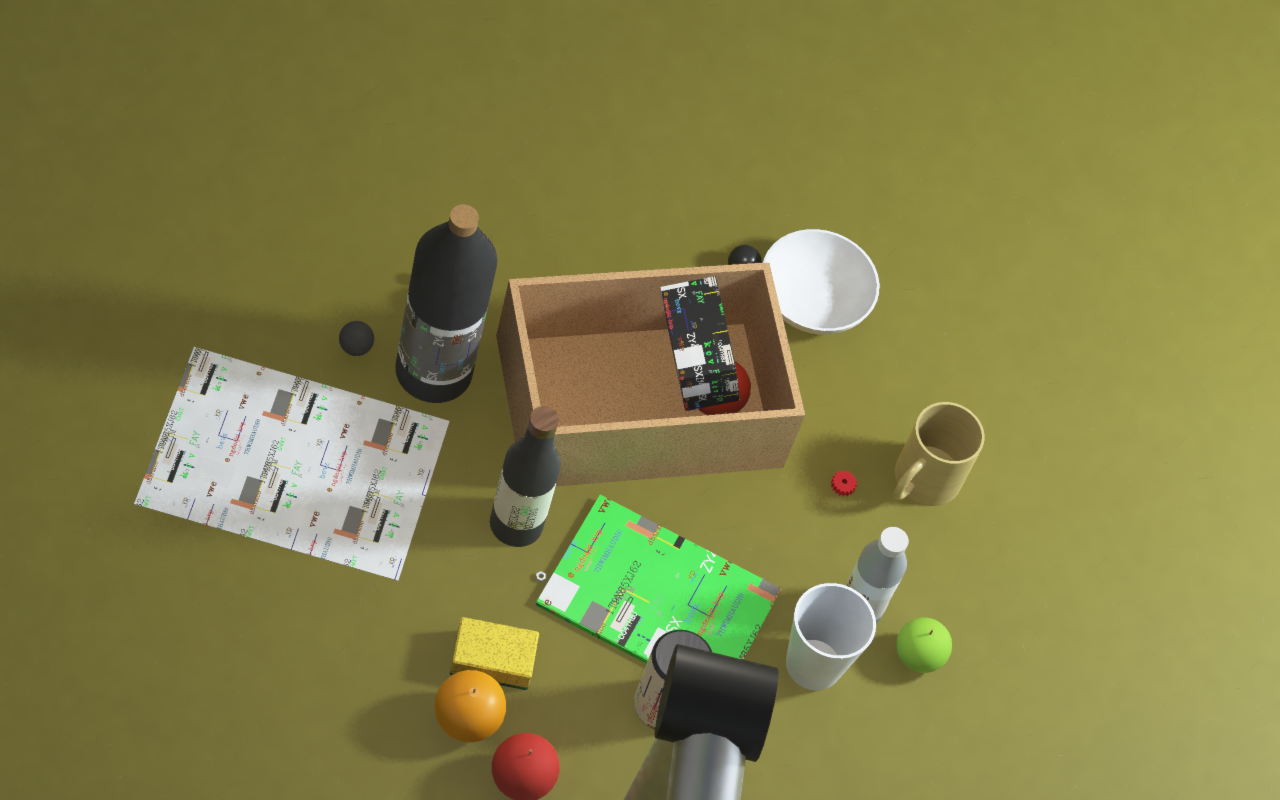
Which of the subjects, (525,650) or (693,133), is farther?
(693,133)

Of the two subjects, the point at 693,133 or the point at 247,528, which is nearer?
the point at 247,528

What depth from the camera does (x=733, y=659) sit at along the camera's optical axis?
243.7cm

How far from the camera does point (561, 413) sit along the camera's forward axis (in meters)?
3.36

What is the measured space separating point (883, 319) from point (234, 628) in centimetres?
86.0

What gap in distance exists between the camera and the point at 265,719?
10.242 ft

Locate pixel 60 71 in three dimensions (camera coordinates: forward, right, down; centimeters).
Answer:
(349.4, -67.9, -38.5)

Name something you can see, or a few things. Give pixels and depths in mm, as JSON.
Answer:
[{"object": "book", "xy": [653, 587], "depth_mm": 3264}]

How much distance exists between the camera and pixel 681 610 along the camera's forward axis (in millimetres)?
3255

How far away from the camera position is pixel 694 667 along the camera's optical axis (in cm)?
241.2

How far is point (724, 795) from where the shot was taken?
2409mm

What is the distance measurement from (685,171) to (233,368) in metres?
0.61

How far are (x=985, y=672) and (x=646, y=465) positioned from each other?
0.44 m

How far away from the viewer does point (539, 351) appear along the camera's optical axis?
11.159ft

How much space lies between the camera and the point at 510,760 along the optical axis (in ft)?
10.09

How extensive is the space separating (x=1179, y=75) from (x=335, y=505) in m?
1.25

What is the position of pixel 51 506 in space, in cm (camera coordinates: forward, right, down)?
(320.7, -63.2, 11.4)
